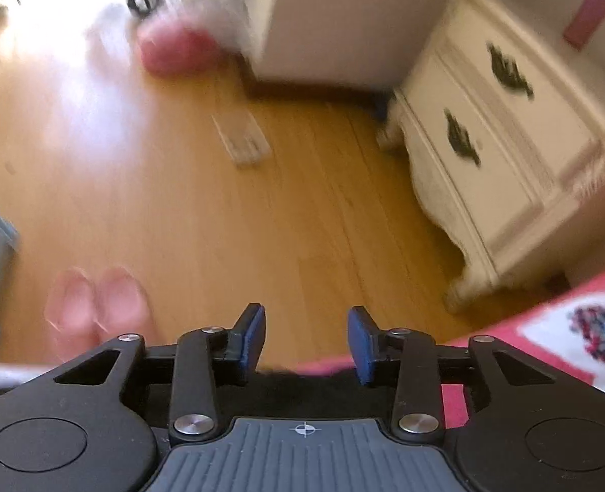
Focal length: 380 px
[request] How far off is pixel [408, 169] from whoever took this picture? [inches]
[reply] Somewhere near 40.2 in.
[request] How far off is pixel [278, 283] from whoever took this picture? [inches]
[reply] Somewhere near 29.6 in.
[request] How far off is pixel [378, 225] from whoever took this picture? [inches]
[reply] Somewhere near 35.2 in.
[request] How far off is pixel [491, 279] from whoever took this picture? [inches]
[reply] Somewhere near 27.3 in.
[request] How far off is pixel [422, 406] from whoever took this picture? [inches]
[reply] Somewhere near 2.7 in.
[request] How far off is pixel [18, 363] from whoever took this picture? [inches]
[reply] Somewhere near 20.7 in.
